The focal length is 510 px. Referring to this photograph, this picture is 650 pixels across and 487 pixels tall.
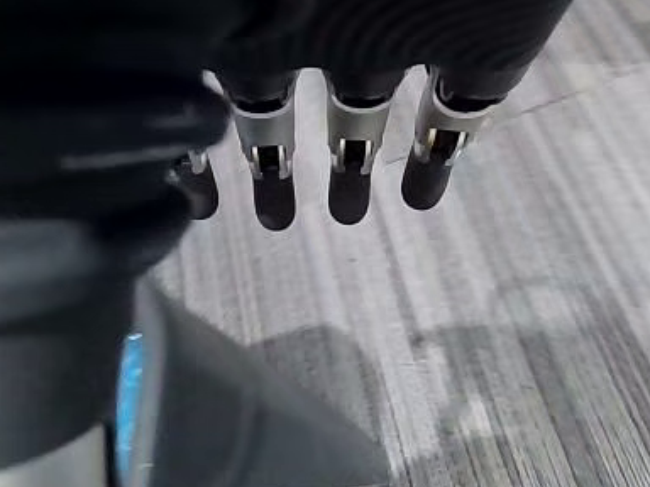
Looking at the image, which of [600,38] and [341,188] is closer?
[341,188]

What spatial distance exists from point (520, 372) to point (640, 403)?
99mm

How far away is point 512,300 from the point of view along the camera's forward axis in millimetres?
514

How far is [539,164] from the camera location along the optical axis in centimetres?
56.0

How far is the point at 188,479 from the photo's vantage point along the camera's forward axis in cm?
14.6

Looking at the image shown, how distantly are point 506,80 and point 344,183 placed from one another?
0.223ft

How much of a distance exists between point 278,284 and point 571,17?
0.475 m

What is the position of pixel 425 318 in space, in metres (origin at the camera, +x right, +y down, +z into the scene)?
(0.104, 0.078, 0.532)

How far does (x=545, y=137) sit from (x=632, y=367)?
255mm

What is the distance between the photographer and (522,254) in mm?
528

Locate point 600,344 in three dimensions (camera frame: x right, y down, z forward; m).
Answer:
(0.254, 0.093, 0.476)

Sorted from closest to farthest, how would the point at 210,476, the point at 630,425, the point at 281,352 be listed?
the point at 210,476, the point at 630,425, the point at 281,352

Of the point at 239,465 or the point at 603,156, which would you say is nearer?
the point at 239,465

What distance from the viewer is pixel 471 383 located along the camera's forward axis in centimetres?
49.6

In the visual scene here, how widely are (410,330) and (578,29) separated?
0.411m

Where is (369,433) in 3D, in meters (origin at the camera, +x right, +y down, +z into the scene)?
(0.044, 0.189, 0.505)

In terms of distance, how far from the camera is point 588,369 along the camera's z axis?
471 millimetres

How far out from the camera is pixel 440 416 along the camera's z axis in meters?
0.492

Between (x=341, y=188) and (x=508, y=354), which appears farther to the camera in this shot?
(x=508, y=354)

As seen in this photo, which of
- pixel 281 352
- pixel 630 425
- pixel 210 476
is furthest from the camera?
pixel 281 352

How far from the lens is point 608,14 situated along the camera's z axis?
0.604m

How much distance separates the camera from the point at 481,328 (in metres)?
0.512

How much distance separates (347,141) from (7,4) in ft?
0.341
